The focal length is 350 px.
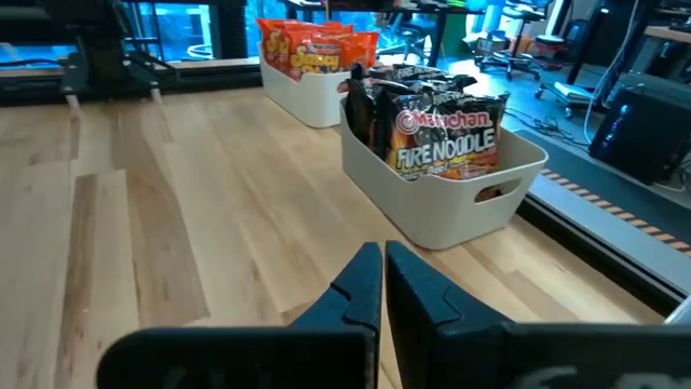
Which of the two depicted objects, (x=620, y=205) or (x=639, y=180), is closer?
(x=620, y=205)

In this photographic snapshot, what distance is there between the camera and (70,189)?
13.63 inches

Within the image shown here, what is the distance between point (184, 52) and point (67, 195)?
328.2 cm

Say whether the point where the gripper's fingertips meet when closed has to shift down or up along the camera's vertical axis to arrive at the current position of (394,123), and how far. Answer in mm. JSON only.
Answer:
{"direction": "up", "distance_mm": 87}

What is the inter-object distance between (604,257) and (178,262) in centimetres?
37.7

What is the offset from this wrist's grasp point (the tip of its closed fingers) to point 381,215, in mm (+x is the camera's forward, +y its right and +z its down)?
(253, 21, 2)

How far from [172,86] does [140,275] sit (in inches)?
15.98

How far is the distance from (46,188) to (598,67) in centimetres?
472.5

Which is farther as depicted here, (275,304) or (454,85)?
(454,85)

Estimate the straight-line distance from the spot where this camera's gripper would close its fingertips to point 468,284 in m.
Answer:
0.215

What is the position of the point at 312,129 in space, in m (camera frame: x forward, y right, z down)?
(0.516, -0.057, -0.098)

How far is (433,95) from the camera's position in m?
0.355

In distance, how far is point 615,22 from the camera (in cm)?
342.2

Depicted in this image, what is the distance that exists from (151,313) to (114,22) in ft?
1.477

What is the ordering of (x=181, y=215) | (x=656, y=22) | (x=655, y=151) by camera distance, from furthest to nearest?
(x=656, y=22) → (x=655, y=151) → (x=181, y=215)

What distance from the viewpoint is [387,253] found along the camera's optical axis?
97 millimetres

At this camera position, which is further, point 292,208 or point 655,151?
point 655,151

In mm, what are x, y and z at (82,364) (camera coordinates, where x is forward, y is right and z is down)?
(211, -164, 103)

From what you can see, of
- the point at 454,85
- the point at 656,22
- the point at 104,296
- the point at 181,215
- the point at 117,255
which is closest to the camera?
the point at 104,296

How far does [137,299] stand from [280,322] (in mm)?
106

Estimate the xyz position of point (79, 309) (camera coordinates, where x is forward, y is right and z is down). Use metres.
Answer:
(0.241, -0.190, 0.079)

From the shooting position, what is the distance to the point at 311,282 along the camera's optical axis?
0.283 metres

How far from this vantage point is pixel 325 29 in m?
0.540

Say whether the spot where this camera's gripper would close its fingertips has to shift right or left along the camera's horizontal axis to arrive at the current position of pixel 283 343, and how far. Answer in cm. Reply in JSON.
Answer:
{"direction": "left", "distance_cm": 1.7}

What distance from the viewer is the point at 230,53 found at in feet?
5.063

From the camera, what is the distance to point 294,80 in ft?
1.703

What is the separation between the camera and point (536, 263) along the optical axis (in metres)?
0.326
